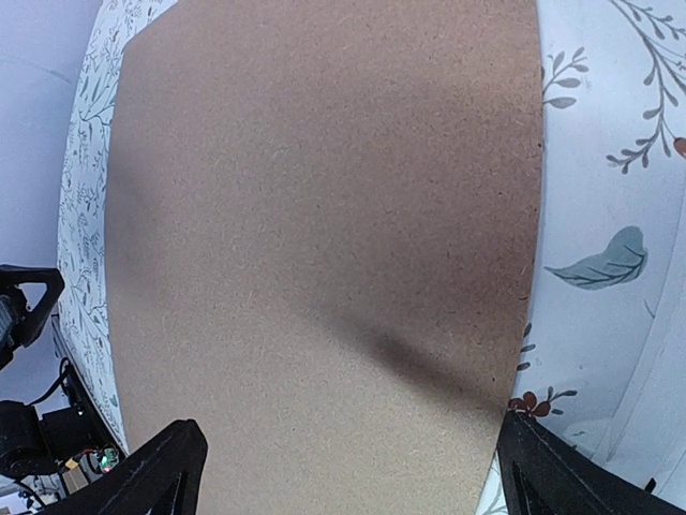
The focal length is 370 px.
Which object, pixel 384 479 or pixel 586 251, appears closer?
pixel 586 251

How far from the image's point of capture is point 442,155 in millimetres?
103

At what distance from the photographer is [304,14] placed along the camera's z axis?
12.9 centimetres

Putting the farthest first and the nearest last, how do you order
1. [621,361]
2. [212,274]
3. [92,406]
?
[92,406] → [212,274] → [621,361]

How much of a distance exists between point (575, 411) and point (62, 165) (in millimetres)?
583

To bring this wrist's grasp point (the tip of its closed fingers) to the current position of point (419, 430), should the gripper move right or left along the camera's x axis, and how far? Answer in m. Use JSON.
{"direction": "right", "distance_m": 0.024}

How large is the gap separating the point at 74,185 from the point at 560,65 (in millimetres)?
441

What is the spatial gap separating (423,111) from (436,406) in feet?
0.303

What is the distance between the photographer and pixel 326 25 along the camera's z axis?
0.123 m

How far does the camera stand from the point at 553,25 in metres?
0.079

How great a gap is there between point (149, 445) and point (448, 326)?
0.295 ft

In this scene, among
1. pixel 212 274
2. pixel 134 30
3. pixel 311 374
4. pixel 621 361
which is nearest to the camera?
pixel 621 361

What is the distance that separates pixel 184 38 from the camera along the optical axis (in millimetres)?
183

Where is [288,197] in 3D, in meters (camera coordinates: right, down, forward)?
(-0.021, -0.022, 0.138)

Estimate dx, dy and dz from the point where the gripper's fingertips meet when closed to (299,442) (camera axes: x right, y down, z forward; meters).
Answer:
(-0.021, 0.029, 0.051)

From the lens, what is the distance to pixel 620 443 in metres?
0.075

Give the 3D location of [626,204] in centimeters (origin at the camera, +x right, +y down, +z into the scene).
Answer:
(7.2, -1.3, 7.4)

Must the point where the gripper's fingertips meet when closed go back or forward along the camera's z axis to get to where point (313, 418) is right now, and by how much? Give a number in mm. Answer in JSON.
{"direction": "forward", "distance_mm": 45}

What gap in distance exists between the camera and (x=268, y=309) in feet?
0.486

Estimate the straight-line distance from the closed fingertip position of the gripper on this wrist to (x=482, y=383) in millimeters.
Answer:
43

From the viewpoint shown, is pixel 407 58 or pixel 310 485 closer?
pixel 407 58

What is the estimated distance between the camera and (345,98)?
0.120 metres

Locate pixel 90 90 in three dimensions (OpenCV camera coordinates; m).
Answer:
(-0.275, -0.178, 0.301)

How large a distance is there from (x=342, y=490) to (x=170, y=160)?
0.629ft

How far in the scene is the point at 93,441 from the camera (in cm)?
32.6

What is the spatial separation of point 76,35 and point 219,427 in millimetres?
528

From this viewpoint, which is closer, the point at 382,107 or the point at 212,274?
the point at 382,107
